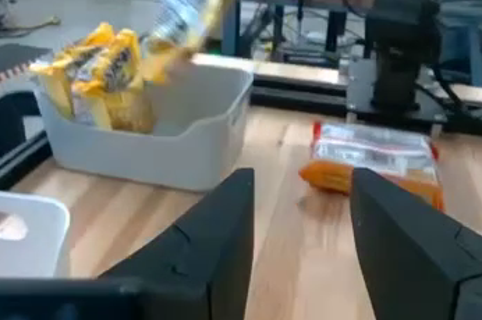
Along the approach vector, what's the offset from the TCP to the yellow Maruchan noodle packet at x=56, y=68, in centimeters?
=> 30.7
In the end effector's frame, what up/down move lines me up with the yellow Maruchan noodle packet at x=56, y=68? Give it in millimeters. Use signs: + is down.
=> 49
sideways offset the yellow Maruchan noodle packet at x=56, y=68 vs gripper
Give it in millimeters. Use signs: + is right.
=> -207
